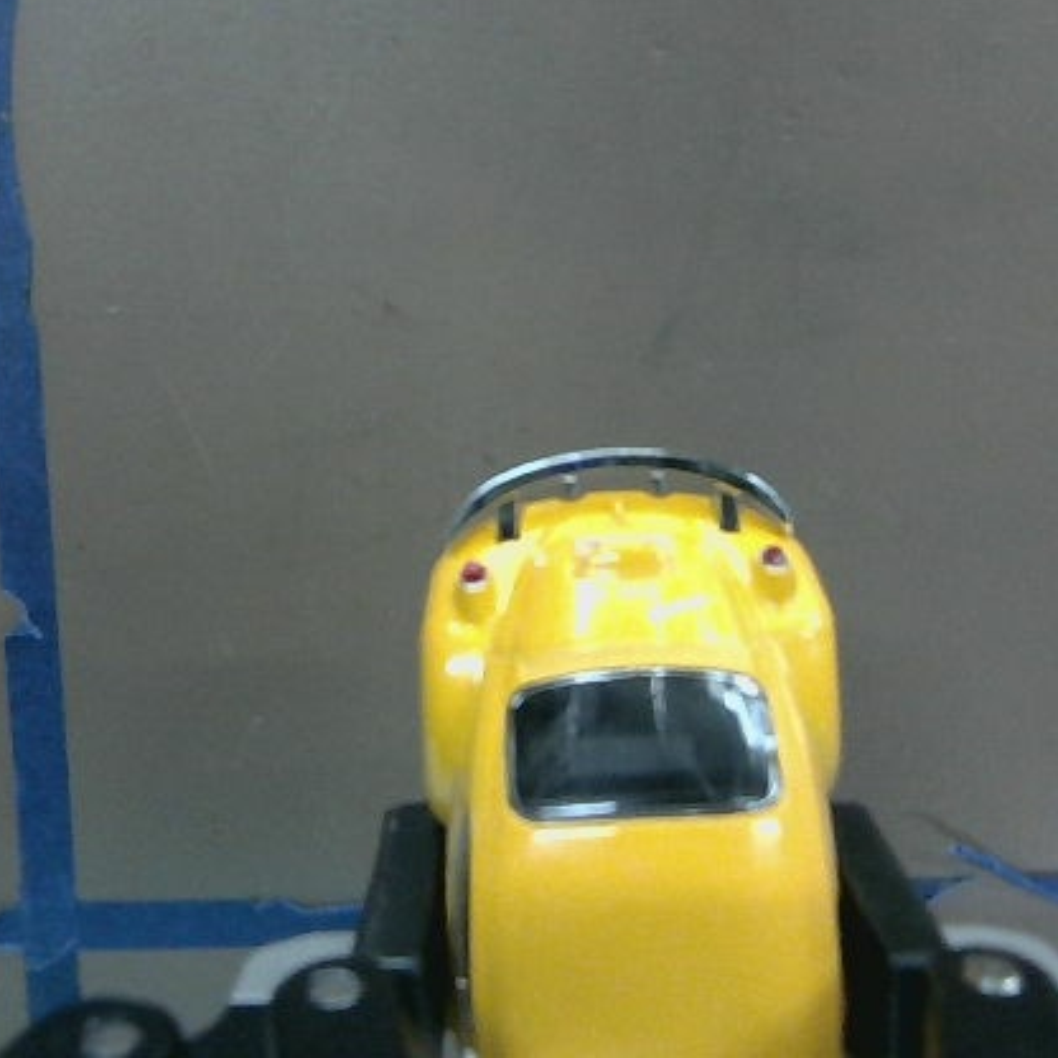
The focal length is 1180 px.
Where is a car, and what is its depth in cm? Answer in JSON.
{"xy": [632, 782], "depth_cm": 11.3}
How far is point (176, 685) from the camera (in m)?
0.214
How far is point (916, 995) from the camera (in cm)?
11.5
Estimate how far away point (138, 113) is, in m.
0.201
